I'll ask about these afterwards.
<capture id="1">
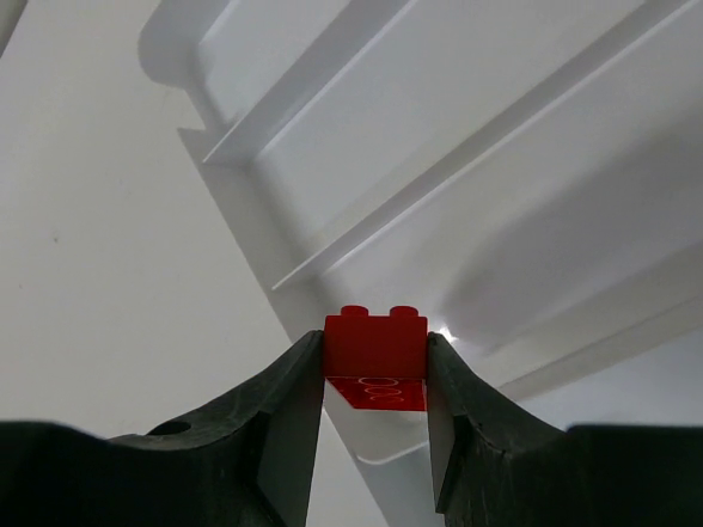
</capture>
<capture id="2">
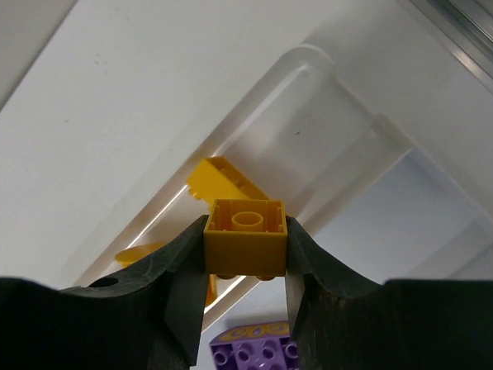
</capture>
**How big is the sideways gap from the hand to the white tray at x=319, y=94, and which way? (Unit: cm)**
4.1 centimeters right.

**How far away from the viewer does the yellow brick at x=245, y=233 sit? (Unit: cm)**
Roughly 12.1 centimeters.

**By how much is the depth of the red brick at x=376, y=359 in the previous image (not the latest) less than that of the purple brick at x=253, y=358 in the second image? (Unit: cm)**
6.3 centimeters.

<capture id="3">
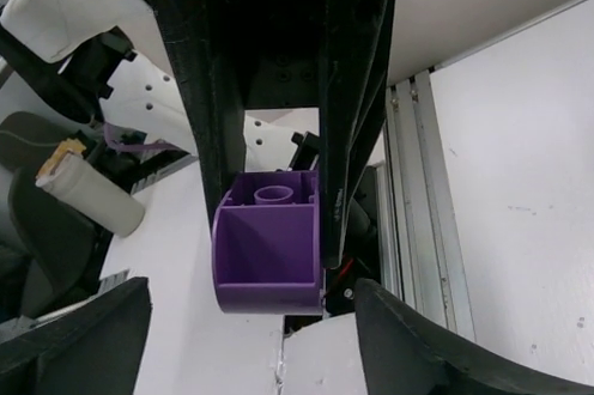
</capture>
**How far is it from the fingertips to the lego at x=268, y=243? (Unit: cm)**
Roughly 1.5 centimeters.

